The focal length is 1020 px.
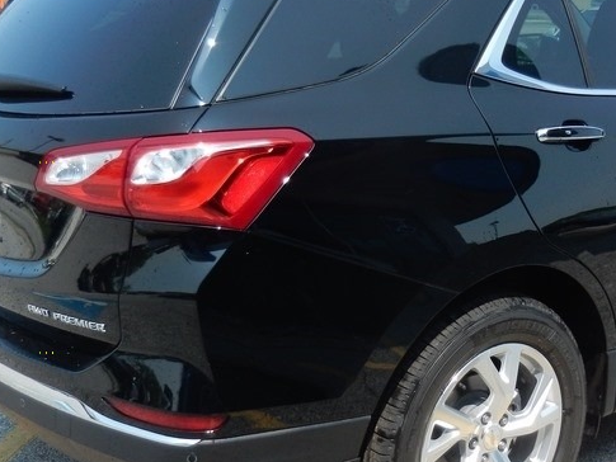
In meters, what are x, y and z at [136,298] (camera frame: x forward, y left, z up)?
(2.38, 0.38, -0.15)

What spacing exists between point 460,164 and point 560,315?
0.72 m

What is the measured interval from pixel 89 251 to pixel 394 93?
832 mm

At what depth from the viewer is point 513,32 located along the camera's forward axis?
2.87m

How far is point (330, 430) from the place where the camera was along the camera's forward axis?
2500 mm

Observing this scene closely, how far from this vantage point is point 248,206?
2.34 meters

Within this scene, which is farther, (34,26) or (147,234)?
(34,26)

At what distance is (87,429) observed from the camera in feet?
8.28

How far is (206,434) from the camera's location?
239 cm

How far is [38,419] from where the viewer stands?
268 centimetres

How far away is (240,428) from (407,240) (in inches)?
23.4

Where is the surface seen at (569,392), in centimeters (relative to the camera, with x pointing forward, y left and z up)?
(297, -77, -48)

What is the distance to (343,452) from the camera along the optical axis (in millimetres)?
2539

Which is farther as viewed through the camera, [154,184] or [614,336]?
[614,336]

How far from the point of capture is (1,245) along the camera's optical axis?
2804 mm

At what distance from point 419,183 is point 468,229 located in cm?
19

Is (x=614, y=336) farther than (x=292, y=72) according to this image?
Yes

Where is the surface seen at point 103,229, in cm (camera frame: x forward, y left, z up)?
(243, 46, 1)

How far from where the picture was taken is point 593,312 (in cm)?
301

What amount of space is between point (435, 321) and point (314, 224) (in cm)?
48

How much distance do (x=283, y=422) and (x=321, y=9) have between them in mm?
1019
